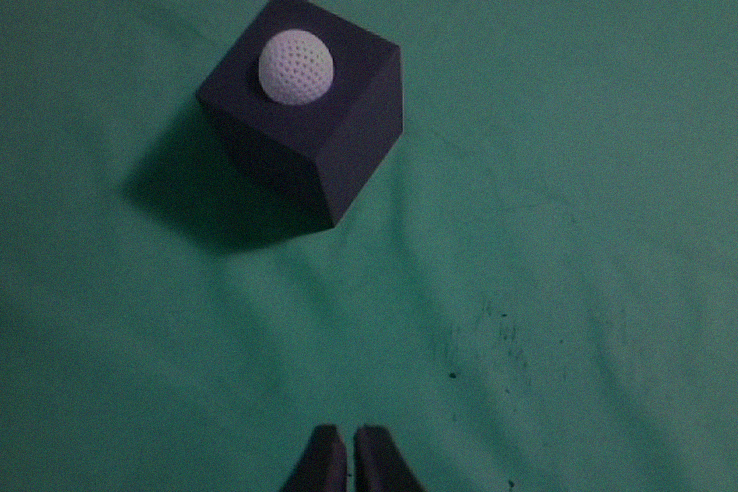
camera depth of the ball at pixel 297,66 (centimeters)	33.1
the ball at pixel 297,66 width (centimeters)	3.9
